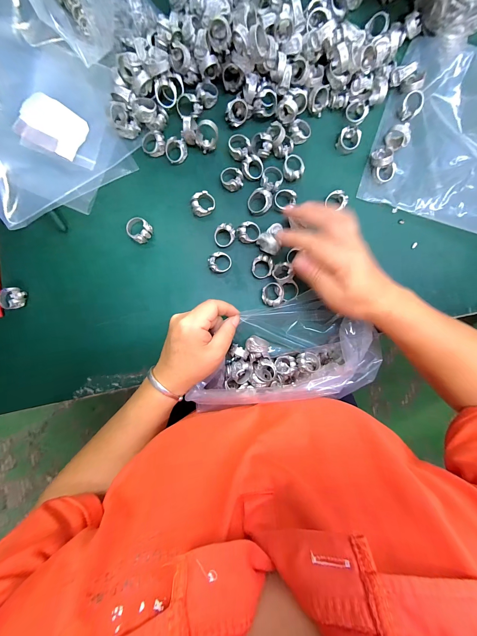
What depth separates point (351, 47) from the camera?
287mm

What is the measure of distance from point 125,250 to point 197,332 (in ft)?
0.524

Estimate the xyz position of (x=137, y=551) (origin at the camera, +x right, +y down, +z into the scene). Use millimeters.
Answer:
(-59, 136, 143)

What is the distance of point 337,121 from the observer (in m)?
0.329

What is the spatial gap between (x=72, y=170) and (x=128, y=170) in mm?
64

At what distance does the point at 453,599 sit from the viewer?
105mm

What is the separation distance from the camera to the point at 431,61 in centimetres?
32.5

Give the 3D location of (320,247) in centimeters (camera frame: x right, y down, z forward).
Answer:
(8.2, -7.0, 24.5)

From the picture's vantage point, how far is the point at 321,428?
222mm

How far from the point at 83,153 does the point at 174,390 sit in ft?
0.998

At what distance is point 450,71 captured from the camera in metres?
0.310

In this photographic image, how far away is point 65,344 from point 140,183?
0.237 m

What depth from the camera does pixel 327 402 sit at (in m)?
0.263

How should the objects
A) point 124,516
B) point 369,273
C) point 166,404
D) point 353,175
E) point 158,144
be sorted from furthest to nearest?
point 353,175
point 158,144
point 166,404
point 369,273
point 124,516

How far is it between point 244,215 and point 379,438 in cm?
28.7

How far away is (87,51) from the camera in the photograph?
268 mm

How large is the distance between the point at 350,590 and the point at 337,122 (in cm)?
45.0

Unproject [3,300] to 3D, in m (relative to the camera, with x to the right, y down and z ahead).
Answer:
(-0.285, -0.022, 0.298)

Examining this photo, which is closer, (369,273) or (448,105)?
(369,273)

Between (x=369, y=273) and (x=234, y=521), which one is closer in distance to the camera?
(x=234, y=521)

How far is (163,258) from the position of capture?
1.053 ft

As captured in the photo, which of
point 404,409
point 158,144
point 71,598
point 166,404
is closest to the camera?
point 71,598

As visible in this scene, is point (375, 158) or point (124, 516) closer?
point (124, 516)
